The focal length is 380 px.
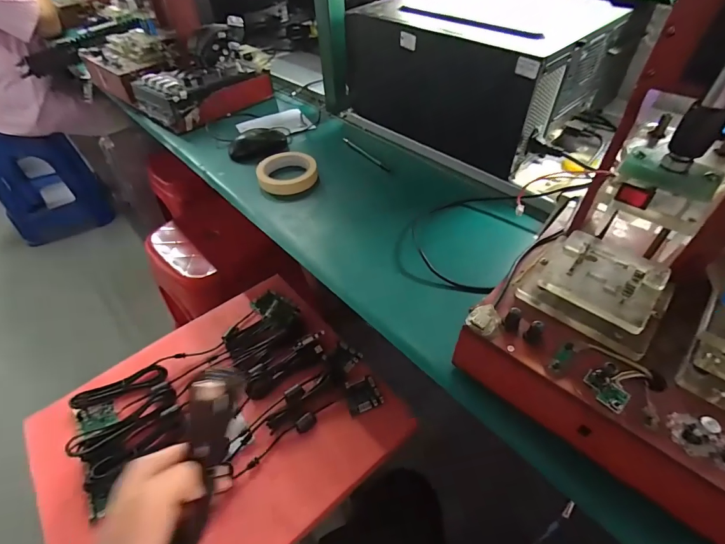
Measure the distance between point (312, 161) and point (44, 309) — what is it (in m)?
1.303

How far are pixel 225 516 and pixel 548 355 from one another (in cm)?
46.9

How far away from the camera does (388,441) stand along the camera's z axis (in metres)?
0.588

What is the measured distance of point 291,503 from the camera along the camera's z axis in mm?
525

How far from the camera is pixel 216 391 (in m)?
0.286

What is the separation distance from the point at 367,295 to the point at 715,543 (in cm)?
37.1

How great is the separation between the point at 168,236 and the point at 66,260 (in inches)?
34.50

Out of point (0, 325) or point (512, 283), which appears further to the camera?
point (0, 325)

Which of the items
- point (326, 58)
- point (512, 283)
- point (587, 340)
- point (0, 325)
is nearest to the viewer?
point (587, 340)

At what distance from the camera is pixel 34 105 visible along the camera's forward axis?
1313 millimetres

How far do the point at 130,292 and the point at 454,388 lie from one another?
1622mm

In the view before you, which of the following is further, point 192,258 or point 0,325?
point 0,325

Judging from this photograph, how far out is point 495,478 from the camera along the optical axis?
65.1cm

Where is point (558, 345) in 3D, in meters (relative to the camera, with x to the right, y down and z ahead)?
(0.174, 0.065, 0.334)

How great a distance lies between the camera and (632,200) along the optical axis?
26.8cm

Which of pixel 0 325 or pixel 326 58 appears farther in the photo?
pixel 0 325

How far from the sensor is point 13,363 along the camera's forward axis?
1243 millimetres

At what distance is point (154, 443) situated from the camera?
579 millimetres

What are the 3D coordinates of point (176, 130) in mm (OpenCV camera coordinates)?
(-381, -290, 774)

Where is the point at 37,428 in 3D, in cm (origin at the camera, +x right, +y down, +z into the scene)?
(-51.8, 24.9, 60.0)

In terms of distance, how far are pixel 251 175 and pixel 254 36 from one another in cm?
66.1

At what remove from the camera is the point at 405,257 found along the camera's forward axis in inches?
20.33

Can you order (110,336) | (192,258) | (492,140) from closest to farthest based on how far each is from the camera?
(492,140), (192,258), (110,336)
